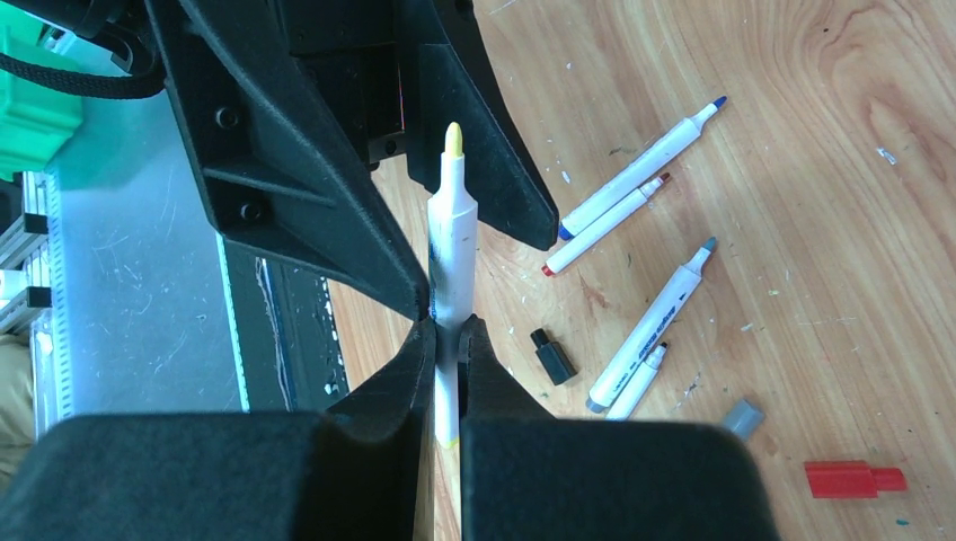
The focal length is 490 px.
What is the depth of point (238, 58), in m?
0.114
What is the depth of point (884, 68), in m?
0.220
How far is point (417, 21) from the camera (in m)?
0.154
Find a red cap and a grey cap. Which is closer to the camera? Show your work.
Red cap: pixel (844, 479), depth ≈ 20.6 cm
Grey cap: pixel (742, 422), depth ≈ 22.9 cm
Depths: 20.6 < 22.9
Answer: red cap
